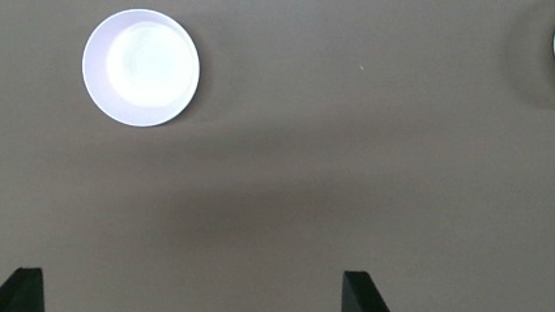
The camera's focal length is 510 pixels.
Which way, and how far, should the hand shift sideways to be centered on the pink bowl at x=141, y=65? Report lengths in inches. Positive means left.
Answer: 3.3
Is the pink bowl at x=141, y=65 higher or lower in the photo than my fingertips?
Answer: higher
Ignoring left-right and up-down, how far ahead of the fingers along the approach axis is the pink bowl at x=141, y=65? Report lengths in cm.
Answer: 39.7
